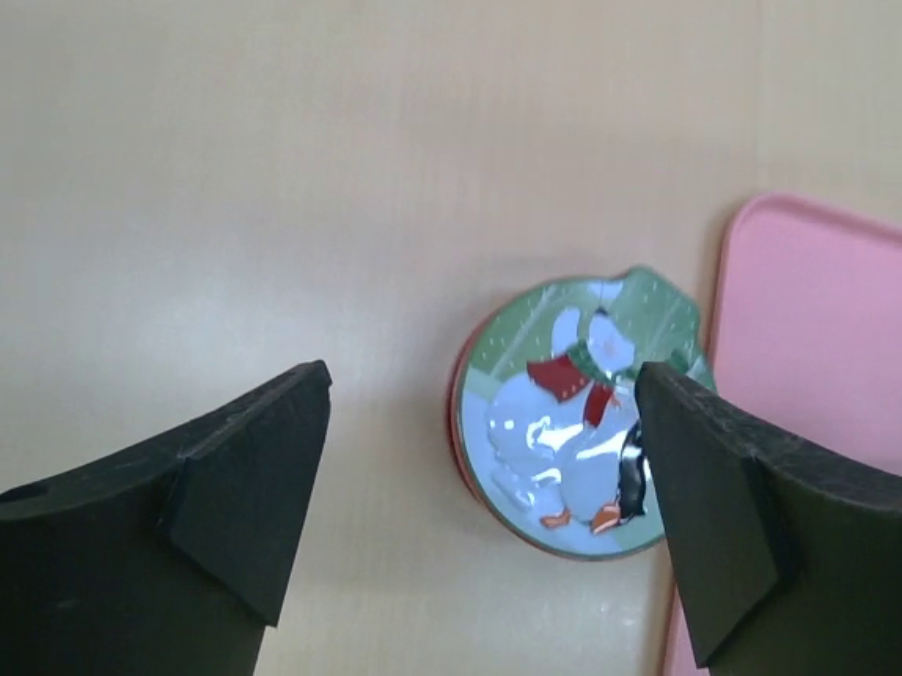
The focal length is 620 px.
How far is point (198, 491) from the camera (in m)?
0.085
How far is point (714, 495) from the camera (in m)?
0.096
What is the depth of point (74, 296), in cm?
25.1
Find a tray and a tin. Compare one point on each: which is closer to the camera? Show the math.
Tray: at (849, 346), depth ≈ 33.0 cm
Tin: at (566, 417), depth ≈ 24.6 cm
Depths: 24.6 < 33.0
Closer: tin
